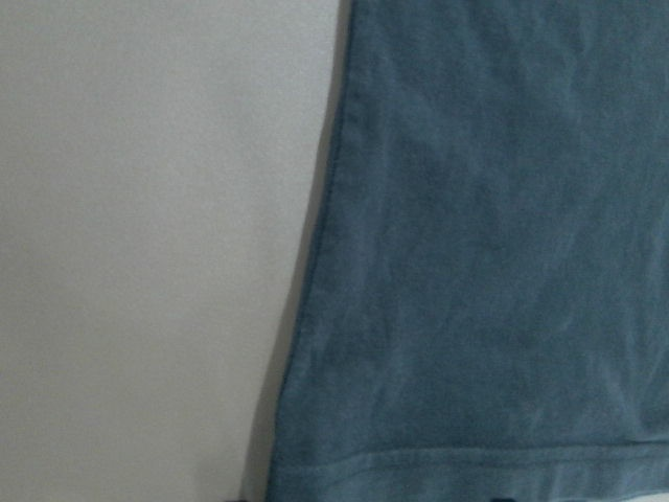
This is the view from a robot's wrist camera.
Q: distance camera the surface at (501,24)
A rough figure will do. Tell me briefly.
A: Looks like 163 millimetres.
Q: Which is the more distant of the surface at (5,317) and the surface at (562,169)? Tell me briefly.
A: The surface at (562,169).
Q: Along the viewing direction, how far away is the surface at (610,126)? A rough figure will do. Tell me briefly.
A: Close to 185 millimetres.
